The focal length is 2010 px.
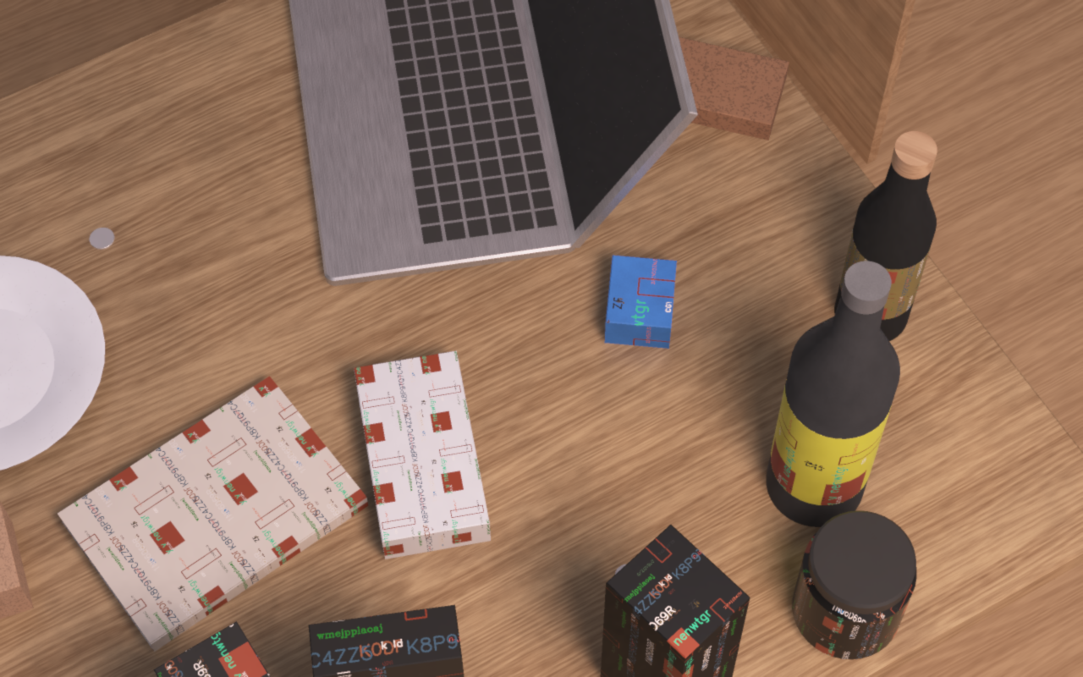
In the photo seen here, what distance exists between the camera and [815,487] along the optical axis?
4.845 ft

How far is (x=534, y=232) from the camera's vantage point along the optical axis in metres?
1.654

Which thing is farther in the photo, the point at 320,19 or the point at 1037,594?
the point at 1037,594

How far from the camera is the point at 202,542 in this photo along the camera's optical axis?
1.514m

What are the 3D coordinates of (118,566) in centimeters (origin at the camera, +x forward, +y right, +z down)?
(150.5, -31.7, 17.1)

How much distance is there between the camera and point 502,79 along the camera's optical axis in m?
1.729

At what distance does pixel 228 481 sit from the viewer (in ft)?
5.049

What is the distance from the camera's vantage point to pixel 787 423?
1.435 meters

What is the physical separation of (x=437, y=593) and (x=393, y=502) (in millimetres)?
77

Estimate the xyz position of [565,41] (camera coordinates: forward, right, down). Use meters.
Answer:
(1.693, 0.020, -0.250)

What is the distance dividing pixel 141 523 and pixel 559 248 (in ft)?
1.324

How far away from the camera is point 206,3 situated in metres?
2.651

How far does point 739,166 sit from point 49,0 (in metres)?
1.294

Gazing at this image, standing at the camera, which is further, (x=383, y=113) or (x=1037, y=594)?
(x=1037, y=594)

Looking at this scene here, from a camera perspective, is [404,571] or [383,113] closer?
[404,571]

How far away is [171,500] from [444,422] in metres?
0.216

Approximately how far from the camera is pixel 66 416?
156.9 centimetres
